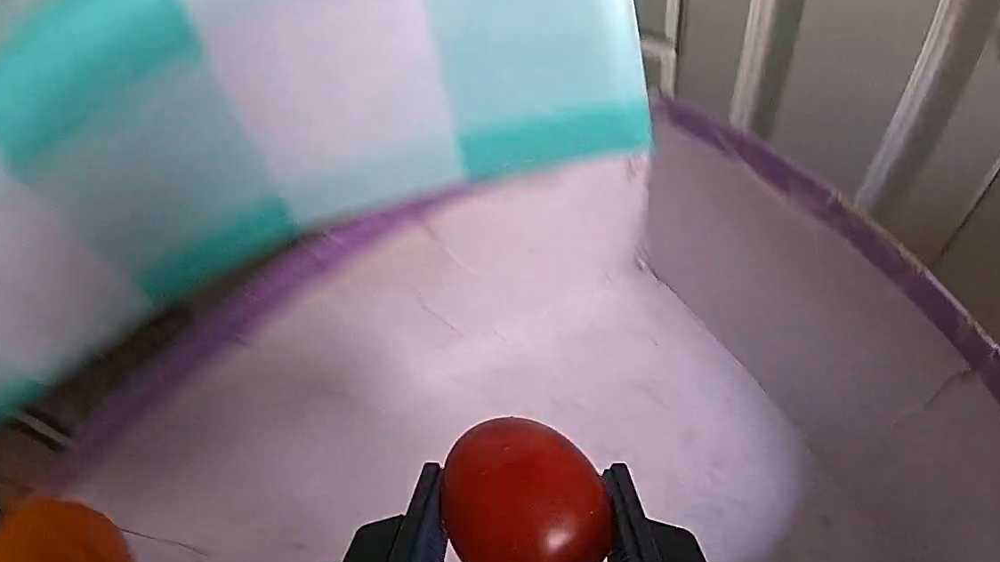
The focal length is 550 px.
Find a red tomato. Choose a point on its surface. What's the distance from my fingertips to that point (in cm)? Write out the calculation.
Where the fingertips would meet: pixel (527, 498), depth: about 12.9 cm
Red tomato: pixel (528, 520), depth: about 9.6 cm
Forward = object depth - fingertip depth = 9.6 - 12.9 = -3.3 cm
Right of the fingertips: about 0.0 cm
Down from the fingertips: about -0.5 cm
Total distance = sqrt(forward^2 + right^2 + down^2) = sqrt((-3.3)^2 + 0.0^2 + (-0.5)^2) = 3.3 cm
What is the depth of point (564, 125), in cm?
14.6
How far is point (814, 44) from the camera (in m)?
0.318
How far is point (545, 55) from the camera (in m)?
0.131
